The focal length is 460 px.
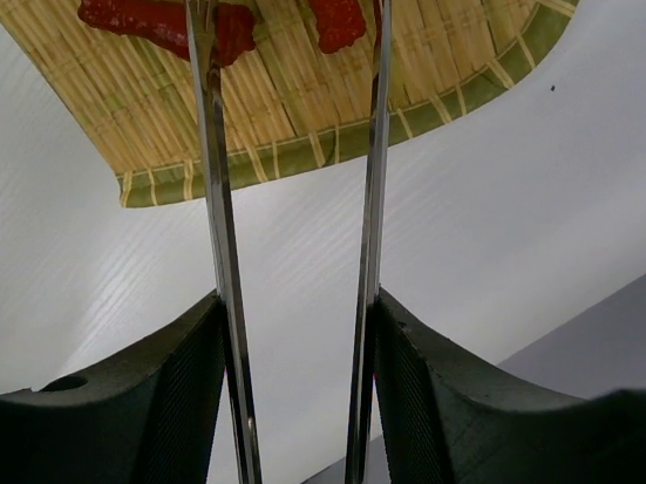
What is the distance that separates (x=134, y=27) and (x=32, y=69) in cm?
6.7

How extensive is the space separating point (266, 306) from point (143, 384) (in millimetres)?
216

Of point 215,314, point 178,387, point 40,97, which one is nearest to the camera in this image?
point 178,387

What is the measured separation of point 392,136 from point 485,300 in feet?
0.501

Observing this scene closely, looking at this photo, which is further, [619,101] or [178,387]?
[619,101]

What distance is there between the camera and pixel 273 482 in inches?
16.18

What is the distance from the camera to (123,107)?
18.5 cm

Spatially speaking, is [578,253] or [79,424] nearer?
[79,424]

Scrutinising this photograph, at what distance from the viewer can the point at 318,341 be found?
30.8 cm

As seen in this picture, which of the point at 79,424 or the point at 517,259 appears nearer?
the point at 79,424

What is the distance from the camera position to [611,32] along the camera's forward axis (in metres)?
0.206

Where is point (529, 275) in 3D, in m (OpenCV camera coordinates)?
(0.128, 0.021, 0.288)

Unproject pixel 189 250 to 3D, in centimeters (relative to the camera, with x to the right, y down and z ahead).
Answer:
(-7.6, 0.5, 25.8)

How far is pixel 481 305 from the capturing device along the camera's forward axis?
0.299 m

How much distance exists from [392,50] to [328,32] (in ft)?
0.098

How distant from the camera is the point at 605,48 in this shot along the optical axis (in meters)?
0.210

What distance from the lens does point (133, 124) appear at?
0.188 m

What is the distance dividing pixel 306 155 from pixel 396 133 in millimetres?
39

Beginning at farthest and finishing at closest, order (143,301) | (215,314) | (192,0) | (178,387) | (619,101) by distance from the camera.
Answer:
(143,301), (619,101), (192,0), (215,314), (178,387)

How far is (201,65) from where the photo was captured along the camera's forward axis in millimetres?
177

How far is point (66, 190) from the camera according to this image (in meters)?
0.230

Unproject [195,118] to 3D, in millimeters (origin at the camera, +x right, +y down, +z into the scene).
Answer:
(-54, -52, 192)

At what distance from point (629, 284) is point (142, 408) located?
0.324 metres
